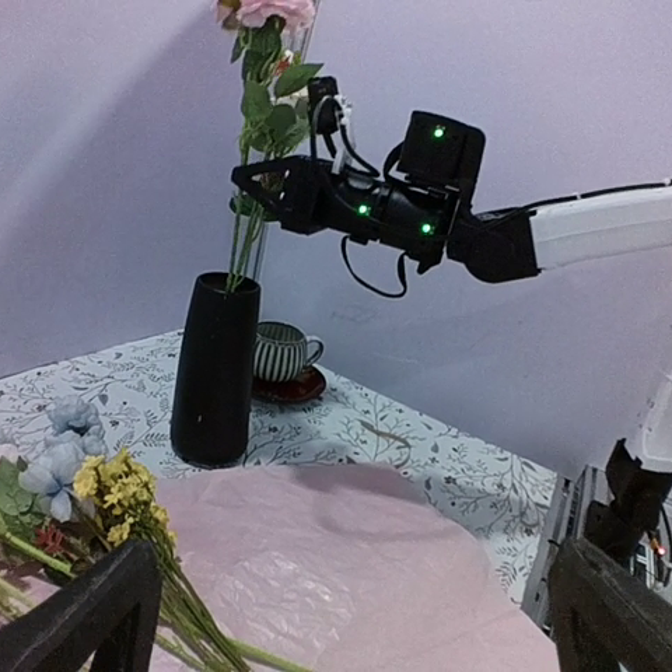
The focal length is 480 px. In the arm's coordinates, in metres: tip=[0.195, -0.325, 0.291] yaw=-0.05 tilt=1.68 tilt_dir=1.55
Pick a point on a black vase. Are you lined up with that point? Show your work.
Black vase: pixel (214, 371)
Where the gripper would land if lowered straight down: below the picture
Error right in the picture ~ -0.116 m
Error up in the picture ~ 0.375 m
Picture right, in the arm's axes = (cos(yaw), sin(yaw)) = (cos(-0.05), sin(-0.05)) = (0.999, -0.050)
Picture up, in the arm's axes = (-sin(yaw), cos(yaw)) = (0.050, 0.999)
Move = error right * picture right + error up * picture up = -0.116 * (0.999, -0.050) + 0.375 * (0.050, 0.999) = (-0.097, 0.380) m
New position = tip + move = (0.195, -0.325) + (-0.097, 0.380) = (0.098, 0.055) m
Distance to move = sqrt((-0.097)**2 + 0.380**2) = 0.392 m
Lined up (within 0.02 m)? 0.392 >= 0.02, so no
